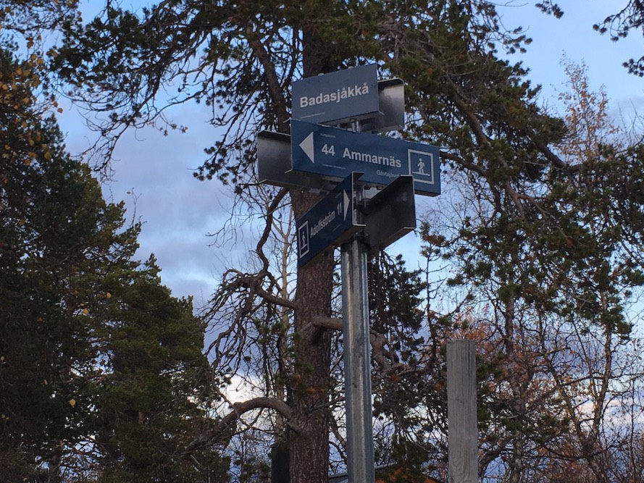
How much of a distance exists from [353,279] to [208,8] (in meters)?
7.56

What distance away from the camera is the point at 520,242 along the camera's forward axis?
948cm

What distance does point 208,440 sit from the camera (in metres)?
11.0

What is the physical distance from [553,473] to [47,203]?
13.5 m

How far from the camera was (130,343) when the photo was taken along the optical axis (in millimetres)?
30302

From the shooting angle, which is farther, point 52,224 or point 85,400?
point 85,400

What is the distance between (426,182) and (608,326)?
16.0 ft

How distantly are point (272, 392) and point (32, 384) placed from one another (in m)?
5.95

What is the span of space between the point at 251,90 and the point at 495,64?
360 centimetres

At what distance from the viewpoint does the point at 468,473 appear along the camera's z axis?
3.44 meters

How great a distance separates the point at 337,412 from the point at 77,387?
1461 centimetres

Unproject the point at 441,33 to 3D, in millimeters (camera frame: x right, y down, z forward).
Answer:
(1285, -2233, 9980)

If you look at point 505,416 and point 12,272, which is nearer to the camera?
point 505,416

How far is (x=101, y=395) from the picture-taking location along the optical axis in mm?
26996

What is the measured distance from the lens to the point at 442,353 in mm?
10040

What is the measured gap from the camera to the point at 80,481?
28.5m

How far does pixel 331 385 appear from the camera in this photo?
1067 cm

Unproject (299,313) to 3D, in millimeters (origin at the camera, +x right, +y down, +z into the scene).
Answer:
(-293, 940, 12169)

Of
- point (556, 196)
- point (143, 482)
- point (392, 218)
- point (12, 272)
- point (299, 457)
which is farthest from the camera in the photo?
point (143, 482)

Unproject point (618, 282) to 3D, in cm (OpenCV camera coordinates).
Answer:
(295, 40, 921)

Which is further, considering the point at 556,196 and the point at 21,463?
the point at 21,463

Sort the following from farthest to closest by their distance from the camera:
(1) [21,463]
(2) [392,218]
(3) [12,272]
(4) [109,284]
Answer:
(4) [109,284]
(1) [21,463]
(3) [12,272]
(2) [392,218]

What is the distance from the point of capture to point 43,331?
15.1m
